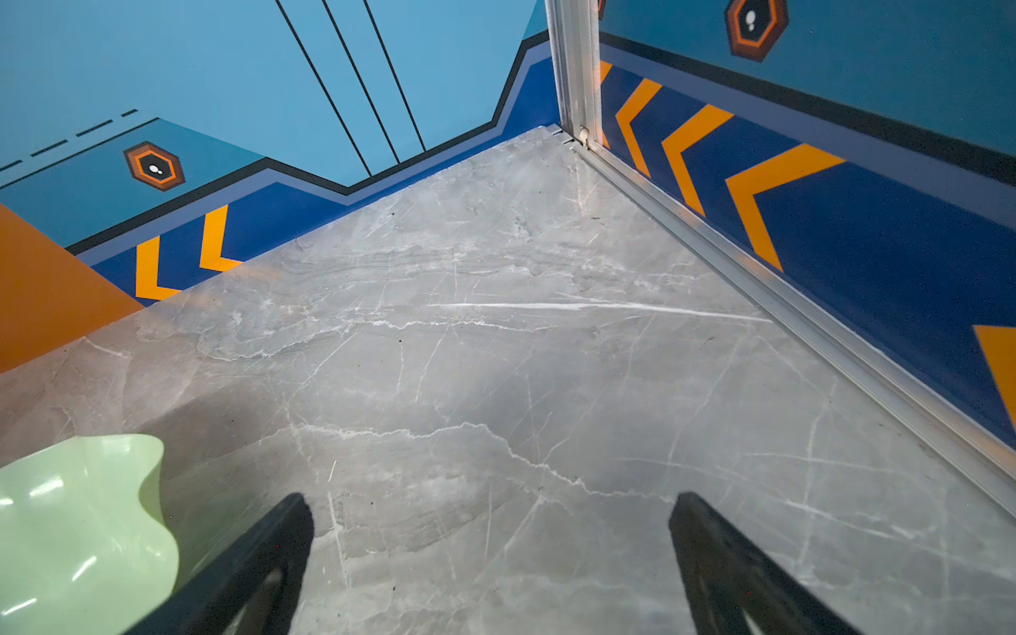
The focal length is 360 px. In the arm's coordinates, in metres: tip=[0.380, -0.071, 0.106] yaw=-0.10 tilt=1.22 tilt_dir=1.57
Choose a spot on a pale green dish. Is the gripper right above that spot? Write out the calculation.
Pale green dish: pixel (90, 556)
Spot straight below the gripper: (546, 571)
Gap right in the picture ~ -0.273 m
Gap up in the picture ~ 0.017 m
Picture right, in the arm's axes = (cos(yaw), sin(yaw)) = (cos(-0.10), sin(-0.10)) = (0.995, -0.100)
Picture up, in the arm's axes = (-sin(yaw), cos(yaw)) = (0.100, 0.995)
Move = gap right * picture right + gap up * picture up = -0.273 * (0.995, -0.100) + 0.017 * (0.100, 0.995) = (-0.270, 0.044) m
New position = tip + move = (0.380, -0.071) + (-0.270, 0.044) = (0.110, -0.027) m
Length of the move = sqrt((-0.270)**2 + 0.044**2) = 0.274 m
Lined up (within 0.02 m)? 0.274 >= 0.02, so no
